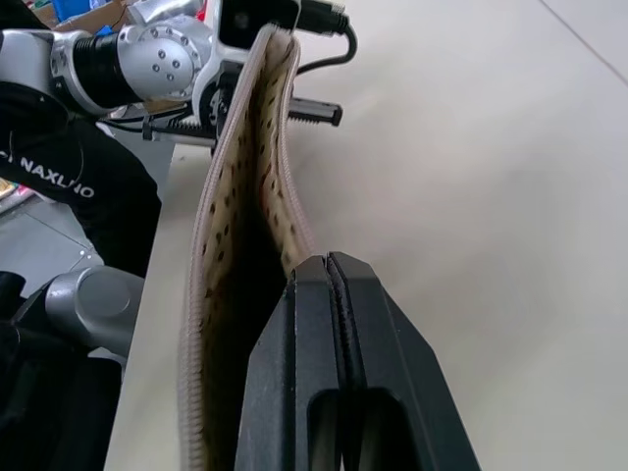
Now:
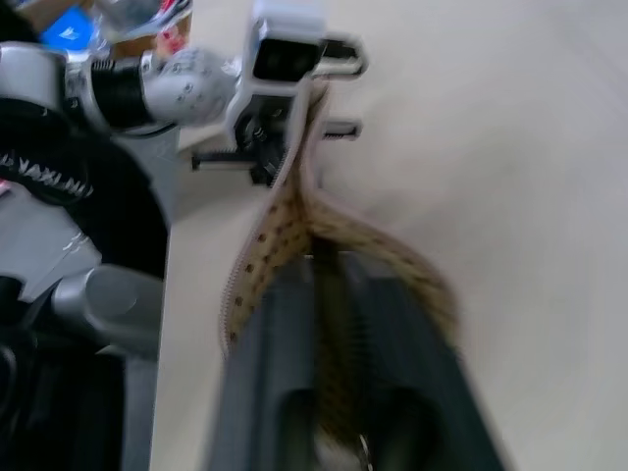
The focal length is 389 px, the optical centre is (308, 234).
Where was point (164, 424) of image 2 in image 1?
[123, 429]
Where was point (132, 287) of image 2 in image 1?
[127, 289]
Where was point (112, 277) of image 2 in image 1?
[105, 277]
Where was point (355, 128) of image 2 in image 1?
moved
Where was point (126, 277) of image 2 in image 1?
[121, 279]
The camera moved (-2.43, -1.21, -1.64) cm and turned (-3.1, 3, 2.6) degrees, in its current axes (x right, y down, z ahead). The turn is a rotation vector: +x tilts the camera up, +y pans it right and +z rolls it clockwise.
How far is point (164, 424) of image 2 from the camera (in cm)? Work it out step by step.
In image 1: (123, 429)
Lens distortion: small
Corrected for the turn = (123, 429) rotated by (3.1, -3, -2.6) degrees = (111, 416)
Disparity in x = 111 - 164 = -53 px
Pixels from centre = 111 - 308 = -197 px
Depth = (focal length * move right - pixels from centre * move ahead) / disparity = (389 * (-2.43) - (-197) * (-1.64)) / (-53) = (-945.27 - 323.08) / (-53) = -1268.35 / (-53) = 23.9 cm
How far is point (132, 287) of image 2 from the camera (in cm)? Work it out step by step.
In image 1: (127, 289)
Lens distortion: small
Corrected for the turn = (127, 289) rotated by (3.1, -3, -2.6) degrees = (105, 278)
Disparity in x = 105 - 132 = -27 px
Pixels from centre = 105 - 308 = -203 px
Depth = (focal length * move right - pixels from centre * move ahead) / disparity = (389 * (-2.43) - (-203) * (-1.64)) / (-27) = (-945.27 - 332.92) / (-27) = -1278.19 / (-27) = 47.3 cm
